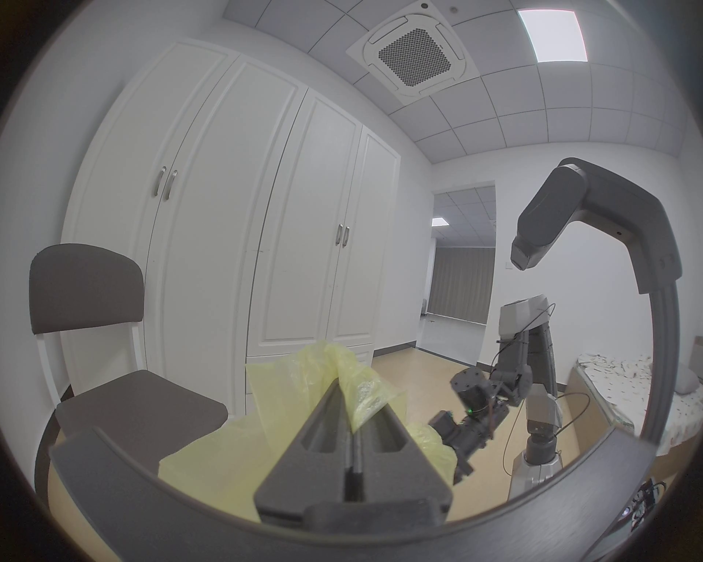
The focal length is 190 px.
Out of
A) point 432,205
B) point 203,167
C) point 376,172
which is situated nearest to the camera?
point 203,167

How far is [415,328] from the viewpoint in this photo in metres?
2.687

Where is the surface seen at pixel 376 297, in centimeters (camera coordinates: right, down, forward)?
(16.1, 10.0, 118.8)

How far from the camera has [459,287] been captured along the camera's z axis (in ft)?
15.238

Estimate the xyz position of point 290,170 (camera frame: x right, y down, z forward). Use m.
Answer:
(-0.267, -0.489, 0.739)

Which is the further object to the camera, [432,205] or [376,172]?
[432,205]

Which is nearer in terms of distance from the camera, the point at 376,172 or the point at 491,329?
the point at 376,172

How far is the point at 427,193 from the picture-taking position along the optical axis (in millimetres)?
2605

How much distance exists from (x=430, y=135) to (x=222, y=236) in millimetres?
2796

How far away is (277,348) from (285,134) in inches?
37.94

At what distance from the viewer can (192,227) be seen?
527 mm

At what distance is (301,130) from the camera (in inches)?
28.90

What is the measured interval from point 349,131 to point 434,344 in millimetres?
3092

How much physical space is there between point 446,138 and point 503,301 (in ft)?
7.325

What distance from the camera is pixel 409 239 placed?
7.786ft

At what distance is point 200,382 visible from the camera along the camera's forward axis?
573 mm

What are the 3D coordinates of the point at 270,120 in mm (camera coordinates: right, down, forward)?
(-355, -706, 632)

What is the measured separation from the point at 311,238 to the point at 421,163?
8.447 feet

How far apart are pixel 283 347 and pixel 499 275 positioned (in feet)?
7.755

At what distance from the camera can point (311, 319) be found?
89.8 centimetres

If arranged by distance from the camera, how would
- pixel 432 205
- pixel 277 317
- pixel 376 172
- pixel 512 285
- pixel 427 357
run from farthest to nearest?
1. pixel 432 205
2. pixel 427 357
3. pixel 512 285
4. pixel 376 172
5. pixel 277 317

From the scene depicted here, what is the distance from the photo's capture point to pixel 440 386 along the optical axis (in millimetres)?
1508

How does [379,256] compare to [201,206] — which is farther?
[379,256]
